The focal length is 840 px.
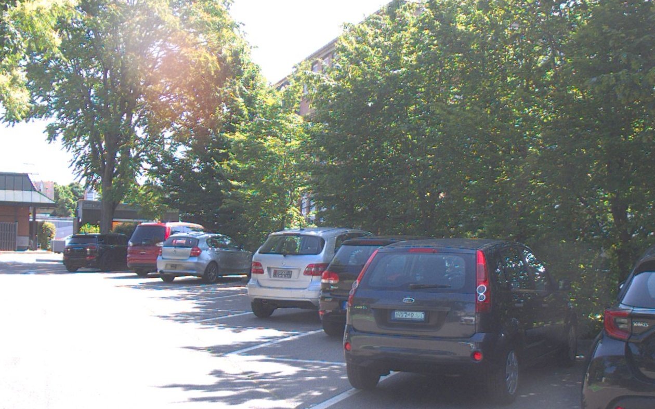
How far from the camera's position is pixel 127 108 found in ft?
141

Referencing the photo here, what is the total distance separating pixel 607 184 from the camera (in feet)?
36.4

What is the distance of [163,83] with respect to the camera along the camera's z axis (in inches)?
1543

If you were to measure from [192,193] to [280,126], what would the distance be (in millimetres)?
9430

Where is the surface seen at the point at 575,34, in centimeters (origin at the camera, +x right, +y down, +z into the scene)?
(311, -203, 1064)

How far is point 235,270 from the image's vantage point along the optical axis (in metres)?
26.1

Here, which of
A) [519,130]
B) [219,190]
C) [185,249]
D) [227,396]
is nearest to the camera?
[227,396]

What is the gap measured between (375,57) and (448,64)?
1.55m

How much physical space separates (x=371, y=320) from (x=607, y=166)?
551cm

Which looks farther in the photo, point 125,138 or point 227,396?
point 125,138

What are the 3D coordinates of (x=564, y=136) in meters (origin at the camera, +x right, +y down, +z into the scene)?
(3.17, -0.86, 11.31)

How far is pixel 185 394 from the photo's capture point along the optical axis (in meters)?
8.10

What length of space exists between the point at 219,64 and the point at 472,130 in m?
24.1

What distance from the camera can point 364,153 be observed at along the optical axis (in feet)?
61.9

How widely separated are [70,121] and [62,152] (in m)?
6.77

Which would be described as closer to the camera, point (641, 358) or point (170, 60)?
point (641, 358)

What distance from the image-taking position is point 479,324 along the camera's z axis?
740cm

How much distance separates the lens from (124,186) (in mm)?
36210

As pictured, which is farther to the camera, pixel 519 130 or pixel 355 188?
pixel 355 188

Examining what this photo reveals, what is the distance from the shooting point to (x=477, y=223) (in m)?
15.4

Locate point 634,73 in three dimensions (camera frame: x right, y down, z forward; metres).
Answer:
(3.39, -1.37, 9.36)

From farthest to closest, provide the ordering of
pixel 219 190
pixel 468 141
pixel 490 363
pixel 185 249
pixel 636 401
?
pixel 219 190 → pixel 185 249 → pixel 468 141 → pixel 490 363 → pixel 636 401

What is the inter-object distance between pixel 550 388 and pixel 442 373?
164cm
